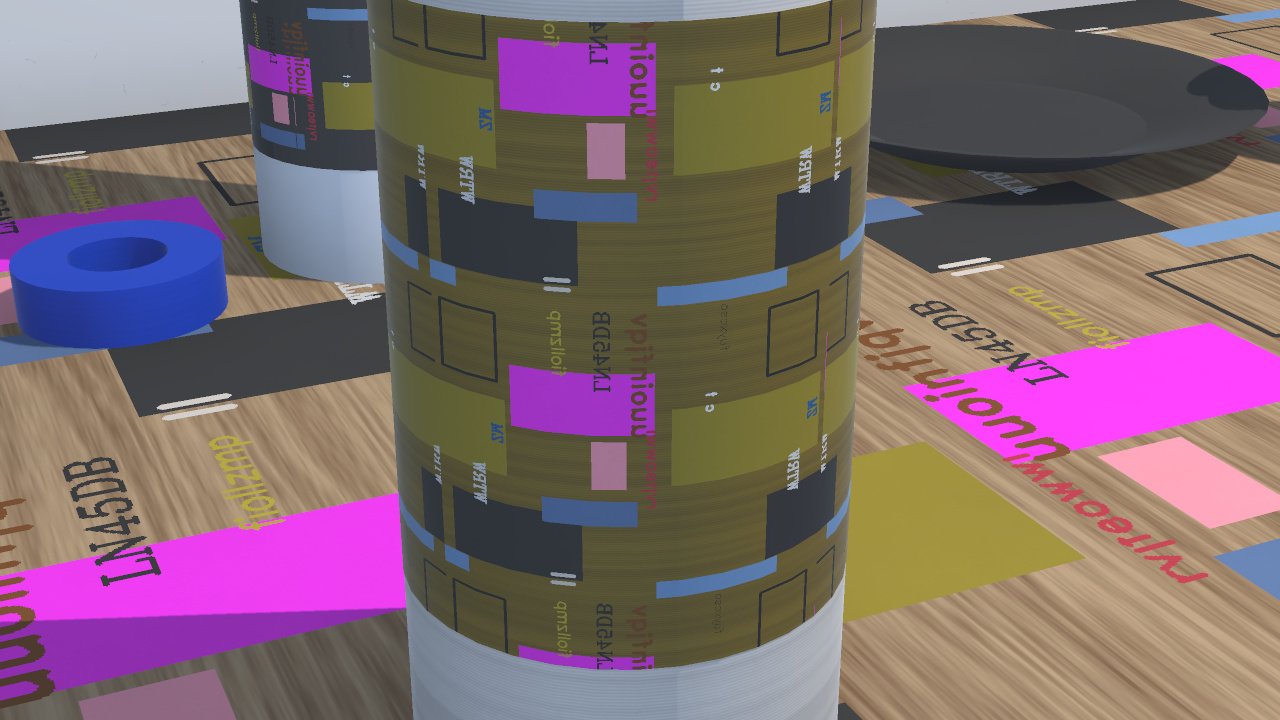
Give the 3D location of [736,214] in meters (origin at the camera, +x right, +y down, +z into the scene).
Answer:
(0.015, -0.023, 0.276)

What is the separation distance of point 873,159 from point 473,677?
442 mm

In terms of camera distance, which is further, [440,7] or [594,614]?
[594,614]

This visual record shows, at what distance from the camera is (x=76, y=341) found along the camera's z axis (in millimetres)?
537

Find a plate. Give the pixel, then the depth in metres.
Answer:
(1046, 98), 0.789 metres

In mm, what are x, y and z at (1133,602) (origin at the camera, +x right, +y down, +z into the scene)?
(114, 56, 402)

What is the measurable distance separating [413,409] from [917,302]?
29.7 cm

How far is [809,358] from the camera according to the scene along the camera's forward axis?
297 millimetres

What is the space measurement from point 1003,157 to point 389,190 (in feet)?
1.339

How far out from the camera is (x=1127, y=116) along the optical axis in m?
0.761

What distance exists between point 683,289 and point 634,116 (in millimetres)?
30

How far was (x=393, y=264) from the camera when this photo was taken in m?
0.302

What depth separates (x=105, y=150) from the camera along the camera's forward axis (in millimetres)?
730

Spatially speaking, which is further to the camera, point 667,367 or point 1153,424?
point 1153,424

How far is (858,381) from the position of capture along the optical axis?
515 millimetres

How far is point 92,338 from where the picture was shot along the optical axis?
1.759 feet

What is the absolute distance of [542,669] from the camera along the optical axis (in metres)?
0.309

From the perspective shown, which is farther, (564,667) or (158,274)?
(158,274)
